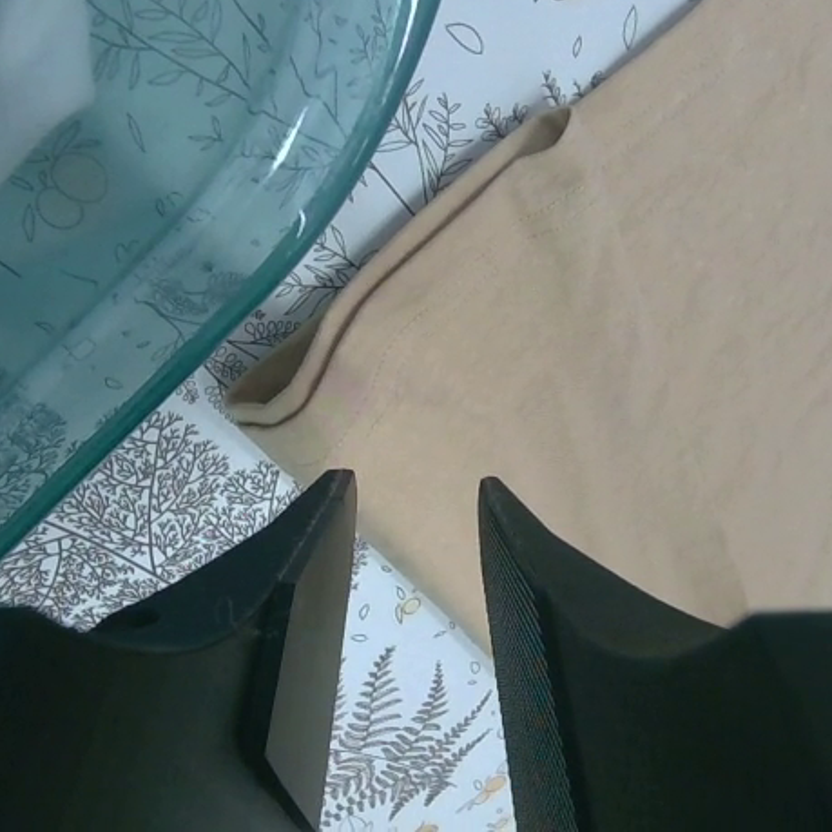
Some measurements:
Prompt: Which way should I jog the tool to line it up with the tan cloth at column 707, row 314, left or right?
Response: Right.

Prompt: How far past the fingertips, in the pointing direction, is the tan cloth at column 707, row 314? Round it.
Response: Roughly 11 cm.

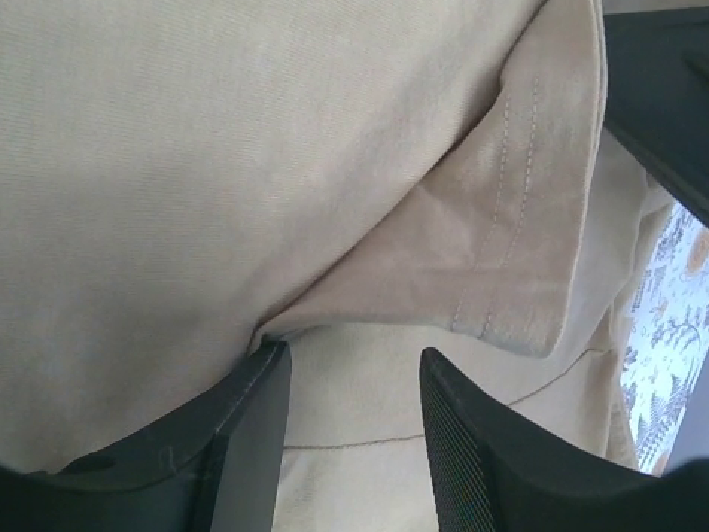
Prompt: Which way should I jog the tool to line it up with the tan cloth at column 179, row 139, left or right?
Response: Left.

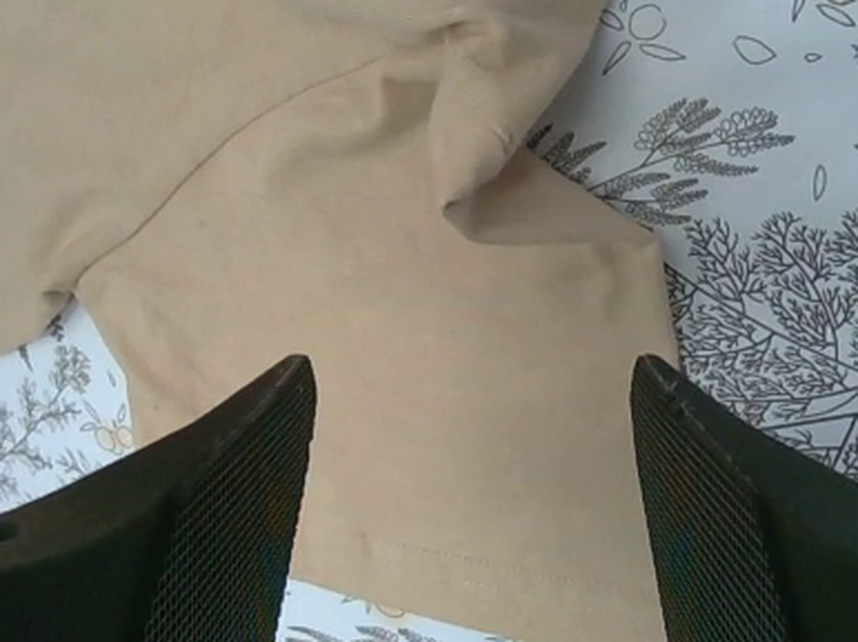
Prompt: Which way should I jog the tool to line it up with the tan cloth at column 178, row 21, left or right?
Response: Left.

